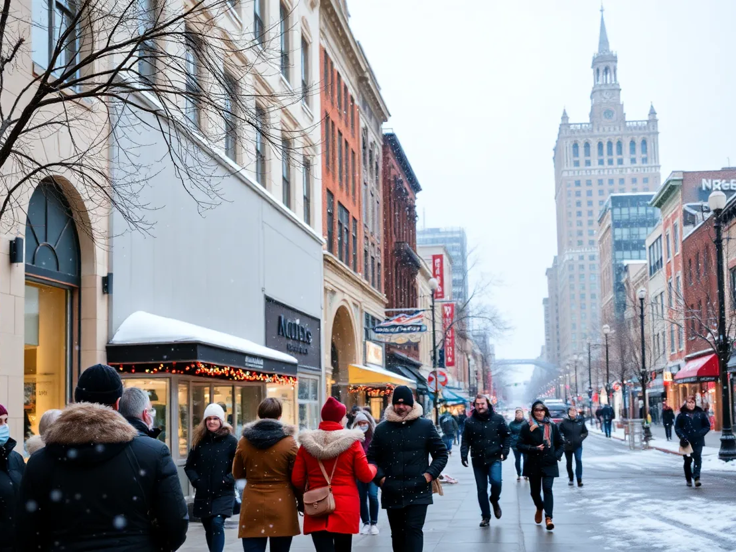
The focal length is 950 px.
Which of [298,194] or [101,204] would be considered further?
[298,194]

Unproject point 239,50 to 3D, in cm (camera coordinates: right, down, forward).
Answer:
(-127, -222, 938)

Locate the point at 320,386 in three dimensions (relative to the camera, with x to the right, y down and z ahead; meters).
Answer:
(-1.64, 3.80, 32.75)

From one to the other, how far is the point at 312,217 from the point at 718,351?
536 inches

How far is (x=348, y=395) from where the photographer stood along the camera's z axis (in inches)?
1599

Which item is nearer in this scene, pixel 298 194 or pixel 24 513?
pixel 24 513

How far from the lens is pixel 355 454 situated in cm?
820

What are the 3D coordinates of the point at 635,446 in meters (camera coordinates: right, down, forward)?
(10.74, 6.86, 38.23)

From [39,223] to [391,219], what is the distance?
129ft

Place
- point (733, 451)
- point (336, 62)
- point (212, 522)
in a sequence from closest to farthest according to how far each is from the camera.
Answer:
point (212, 522)
point (733, 451)
point (336, 62)

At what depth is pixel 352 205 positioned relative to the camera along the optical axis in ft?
132

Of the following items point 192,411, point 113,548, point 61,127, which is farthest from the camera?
point 192,411

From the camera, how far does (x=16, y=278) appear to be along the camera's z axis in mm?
12743

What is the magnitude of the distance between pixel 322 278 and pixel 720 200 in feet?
43.8

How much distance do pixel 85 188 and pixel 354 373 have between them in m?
22.9

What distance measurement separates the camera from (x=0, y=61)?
29.3 ft

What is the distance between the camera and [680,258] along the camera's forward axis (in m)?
60.8

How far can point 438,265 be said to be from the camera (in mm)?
70866

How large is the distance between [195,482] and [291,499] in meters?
2.26

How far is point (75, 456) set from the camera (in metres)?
4.49

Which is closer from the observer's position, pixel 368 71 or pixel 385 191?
pixel 368 71

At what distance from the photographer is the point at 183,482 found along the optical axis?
1769 cm

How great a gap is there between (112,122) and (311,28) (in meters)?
18.0
